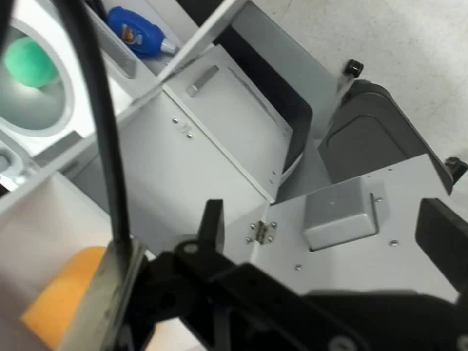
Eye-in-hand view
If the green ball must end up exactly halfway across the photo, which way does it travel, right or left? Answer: Right
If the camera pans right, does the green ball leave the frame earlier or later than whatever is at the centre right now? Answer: Earlier
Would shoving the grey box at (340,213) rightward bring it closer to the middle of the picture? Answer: No
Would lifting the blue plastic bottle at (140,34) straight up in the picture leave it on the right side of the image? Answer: No
